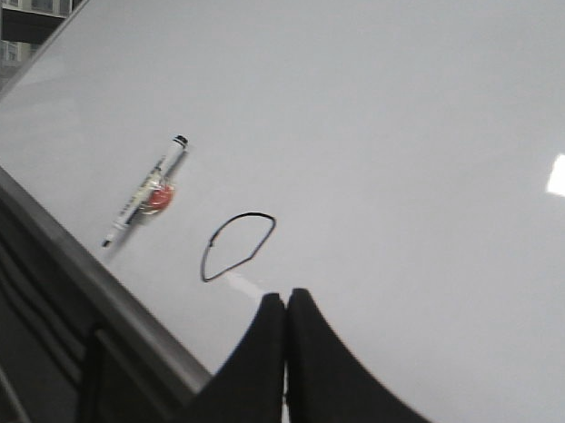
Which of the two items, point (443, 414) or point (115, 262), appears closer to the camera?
point (443, 414)

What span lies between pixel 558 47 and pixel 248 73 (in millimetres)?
306

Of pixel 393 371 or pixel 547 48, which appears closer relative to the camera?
pixel 393 371

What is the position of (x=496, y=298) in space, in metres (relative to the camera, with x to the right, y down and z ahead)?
(0.145, 0.059, 0.302)

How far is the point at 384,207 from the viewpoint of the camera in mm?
366

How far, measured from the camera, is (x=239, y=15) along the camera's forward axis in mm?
573

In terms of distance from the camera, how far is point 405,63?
0.428m

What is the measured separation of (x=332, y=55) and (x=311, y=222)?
0.645 feet

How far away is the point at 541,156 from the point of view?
0.335 m

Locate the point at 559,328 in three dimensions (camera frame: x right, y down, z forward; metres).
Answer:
(0.173, 0.073, 0.281)

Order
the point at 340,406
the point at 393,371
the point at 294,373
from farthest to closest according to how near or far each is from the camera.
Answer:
1. the point at 393,371
2. the point at 294,373
3. the point at 340,406

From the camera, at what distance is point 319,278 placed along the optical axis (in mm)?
363

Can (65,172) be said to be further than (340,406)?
Yes

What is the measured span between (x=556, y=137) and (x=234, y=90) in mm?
325

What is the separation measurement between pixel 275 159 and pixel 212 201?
0.077 metres

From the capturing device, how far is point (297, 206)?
0.402 meters

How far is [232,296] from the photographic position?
0.390m

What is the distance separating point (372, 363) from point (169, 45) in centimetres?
49.0

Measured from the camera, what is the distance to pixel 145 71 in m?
0.600

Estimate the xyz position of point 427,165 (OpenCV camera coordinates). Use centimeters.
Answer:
(12.0, -3.8, 36.8)

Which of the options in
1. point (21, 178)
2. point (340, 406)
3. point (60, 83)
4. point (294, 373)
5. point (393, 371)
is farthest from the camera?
point (60, 83)

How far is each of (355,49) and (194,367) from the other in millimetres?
346

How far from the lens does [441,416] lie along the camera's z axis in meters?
0.286
